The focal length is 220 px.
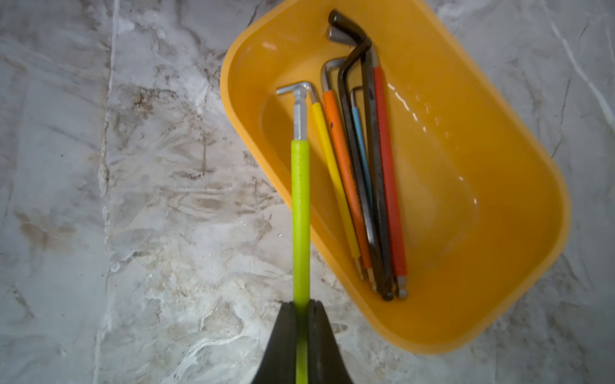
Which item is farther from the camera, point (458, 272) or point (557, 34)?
point (557, 34)

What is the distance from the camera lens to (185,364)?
7.42 inches

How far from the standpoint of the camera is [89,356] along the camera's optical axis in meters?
0.19

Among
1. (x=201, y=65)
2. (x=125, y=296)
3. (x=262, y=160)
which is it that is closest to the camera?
(x=262, y=160)

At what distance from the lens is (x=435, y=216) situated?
203 millimetres

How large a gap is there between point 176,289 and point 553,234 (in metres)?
0.29

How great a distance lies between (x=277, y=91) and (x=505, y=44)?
0.25 m

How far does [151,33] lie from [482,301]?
1.178 feet

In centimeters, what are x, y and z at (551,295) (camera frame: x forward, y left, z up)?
(20.3, -23.3, -9.2)

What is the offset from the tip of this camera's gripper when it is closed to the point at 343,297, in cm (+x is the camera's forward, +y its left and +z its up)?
(10.3, -3.7, -4.1)

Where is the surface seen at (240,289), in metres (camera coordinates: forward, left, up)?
(0.197, 0.057, -0.084)

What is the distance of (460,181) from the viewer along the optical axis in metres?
0.21

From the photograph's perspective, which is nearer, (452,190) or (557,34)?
(452,190)

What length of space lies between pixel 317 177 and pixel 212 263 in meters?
0.12

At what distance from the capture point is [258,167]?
20.9cm

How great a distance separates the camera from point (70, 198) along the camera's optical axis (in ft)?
0.66

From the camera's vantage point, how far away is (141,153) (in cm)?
20.8

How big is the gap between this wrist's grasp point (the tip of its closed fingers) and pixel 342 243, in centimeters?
11.1

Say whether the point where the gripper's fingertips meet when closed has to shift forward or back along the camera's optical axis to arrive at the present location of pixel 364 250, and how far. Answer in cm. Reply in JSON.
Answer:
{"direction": "forward", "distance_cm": 9.5}

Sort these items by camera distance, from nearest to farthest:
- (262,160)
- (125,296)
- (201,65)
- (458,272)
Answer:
1. (262,160)
2. (458,272)
3. (125,296)
4. (201,65)

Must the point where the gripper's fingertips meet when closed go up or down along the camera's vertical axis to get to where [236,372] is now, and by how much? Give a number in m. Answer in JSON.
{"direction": "down", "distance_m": 0.098}

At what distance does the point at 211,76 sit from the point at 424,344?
0.27m

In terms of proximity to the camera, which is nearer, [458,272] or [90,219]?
[458,272]

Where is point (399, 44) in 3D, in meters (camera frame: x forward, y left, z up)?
(0.197, -0.089, 0.125)

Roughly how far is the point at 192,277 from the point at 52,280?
125 millimetres

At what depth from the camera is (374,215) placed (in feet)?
0.62

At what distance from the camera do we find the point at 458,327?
0.14m
